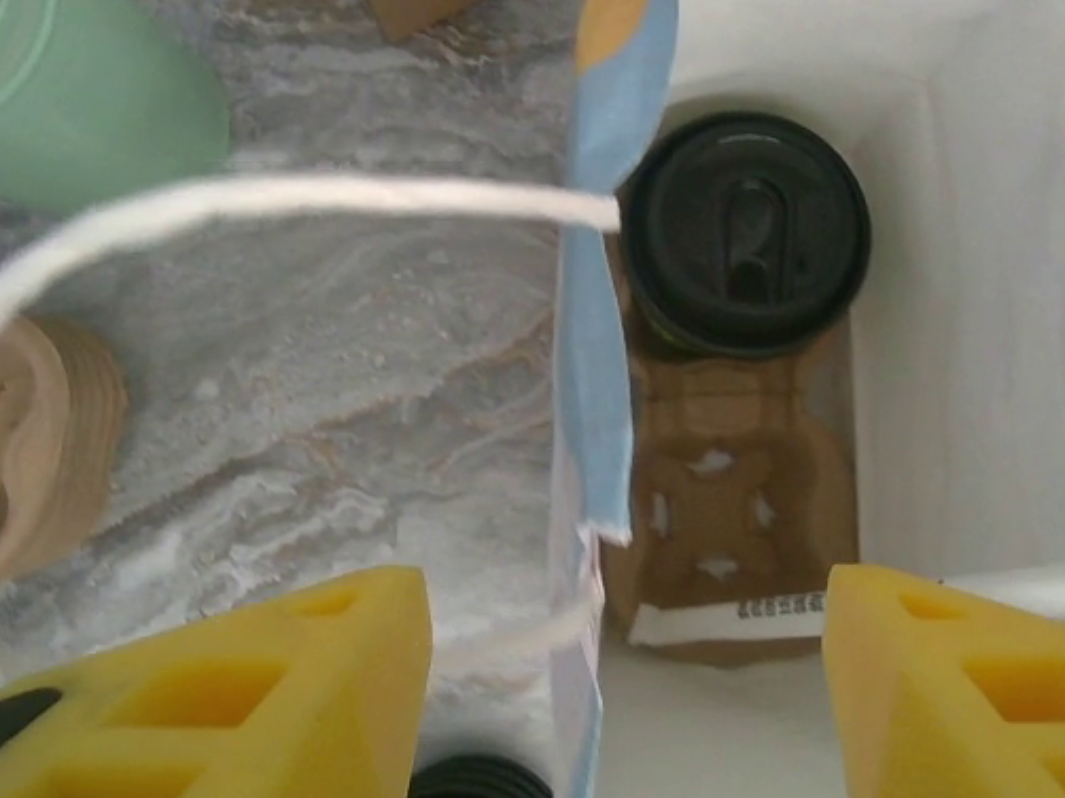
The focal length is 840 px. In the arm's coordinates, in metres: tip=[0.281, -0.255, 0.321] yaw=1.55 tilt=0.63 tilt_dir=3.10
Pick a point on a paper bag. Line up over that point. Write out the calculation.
Paper bag: at (1029, 213)
Where the gripper would land: (615, 492)
Offset right in the image: about 0.107 m
Offset up in the image: about 0.079 m
Image right, in the arm's axes = (cos(yaw), sin(yaw)) = (cos(1.55), sin(1.55)) = (0.021, 1.000)
Image up, in the arm's axes = (-sin(yaw), cos(yaw)) = (-1.000, 0.021)
Move = offset right * image right + offset up * image up = 0.107 * (0.021, 1.000) + 0.079 * (-1.000, 0.021) = (-0.077, 0.109) m
Goal = tip + move = (0.281, -0.255) + (-0.077, 0.109) = (0.204, -0.146) m
Distance to move = sqrt((-0.077)^2 + 0.109^2) = 0.133 m
Lined up already (within 0.02 m)? 0.133 >= 0.02, so no
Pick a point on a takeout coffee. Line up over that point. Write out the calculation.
Takeout coffee: at (747, 232)
Where the gripper would land: (615, 492)
Offset right in the image: about 0.043 m
Offset up in the image: about 0.091 m
Image right, in the arm's axes = (cos(yaw), sin(yaw)) = (cos(1.55), sin(1.55)) = (0.021, 1.000)
Image up, in the arm's axes = (-sin(yaw), cos(yaw)) = (-1.000, 0.021)
Move = offset right * image right + offset up * image up = 0.043 * (0.021, 1.000) + 0.091 * (-1.000, 0.021) = (-0.090, 0.045) m
Goal = tip + move = (0.281, -0.255) + (-0.090, 0.045) = (0.191, -0.210) m
Distance to move = sqrt((-0.090)^2 + 0.045^2) = 0.101 m
Lined up already (within 0.02 m)? 0.101 >= 0.02, so no
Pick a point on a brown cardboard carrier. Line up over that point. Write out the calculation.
Brown cardboard carrier: at (743, 521)
Where the gripper would land: (615, 492)
Offset right in the image: about 0.058 m
Offset up in the image: about -0.012 m
Image right, in the arm's axes = (cos(yaw), sin(yaw)) = (cos(1.55), sin(1.55)) = (0.021, 1.000)
Image up, in the arm's axes = (-sin(yaw), cos(yaw)) = (-1.000, 0.021)
Move = offset right * image right + offset up * image up = 0.058 * (0.021, 1.000) + (-0.012) * (-1.000, 0.021) = (0.013, 0.058) m
Goal = tip + move = (0.281, -0.255) + (0.013, 0.058) = (0.294, -0.197) m
Distance to move = sqrt(0.013^2 + 0.058^2) = 0.059 m
Lined up already (within 0.02 m)? 0.059 >= 0.02, so no
